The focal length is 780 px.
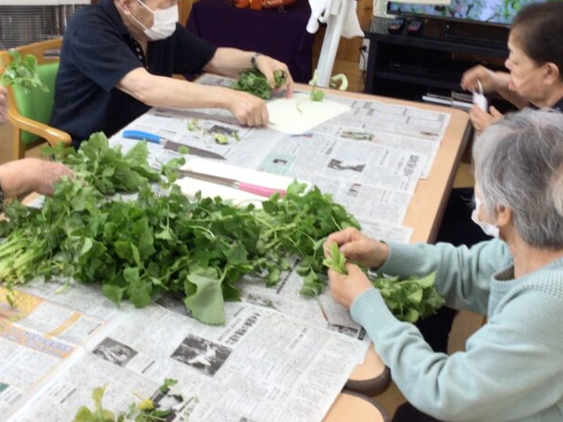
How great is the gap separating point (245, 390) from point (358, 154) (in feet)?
3.74

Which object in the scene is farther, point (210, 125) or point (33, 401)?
point (210, 125)

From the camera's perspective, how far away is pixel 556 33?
7.33ft

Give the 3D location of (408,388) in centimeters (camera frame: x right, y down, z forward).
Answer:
(22, 30, 135)

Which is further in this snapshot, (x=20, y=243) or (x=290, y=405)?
(x=20, y=243)

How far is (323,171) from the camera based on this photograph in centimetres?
216

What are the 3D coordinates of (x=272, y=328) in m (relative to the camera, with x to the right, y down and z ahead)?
(-0.02, 0.22, 1.47)

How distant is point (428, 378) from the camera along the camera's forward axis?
1.33m

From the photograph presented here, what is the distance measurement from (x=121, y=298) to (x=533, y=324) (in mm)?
741

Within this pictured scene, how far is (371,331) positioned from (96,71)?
146 centimetres

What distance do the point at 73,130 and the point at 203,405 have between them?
62.0 inches

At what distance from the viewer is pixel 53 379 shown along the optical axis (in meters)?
1.28

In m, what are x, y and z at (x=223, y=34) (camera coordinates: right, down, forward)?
(-0.33, -1.01, 4.41)

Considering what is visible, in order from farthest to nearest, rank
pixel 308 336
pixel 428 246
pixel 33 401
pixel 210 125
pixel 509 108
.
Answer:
pixel 509 108 → pixel 210 125 → pixel 428 246 → pixel 308 336 → pixel 33 401

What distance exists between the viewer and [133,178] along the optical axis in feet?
6.12

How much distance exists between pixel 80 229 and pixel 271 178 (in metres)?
0.63

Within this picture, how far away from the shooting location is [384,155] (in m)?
2.31

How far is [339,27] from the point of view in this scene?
280 cm

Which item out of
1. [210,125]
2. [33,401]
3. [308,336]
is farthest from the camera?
[210,125]

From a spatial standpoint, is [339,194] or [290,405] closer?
[290,405]

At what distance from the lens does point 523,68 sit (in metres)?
2.32

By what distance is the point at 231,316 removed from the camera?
4.90 feet

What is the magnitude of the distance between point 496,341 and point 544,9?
133cm
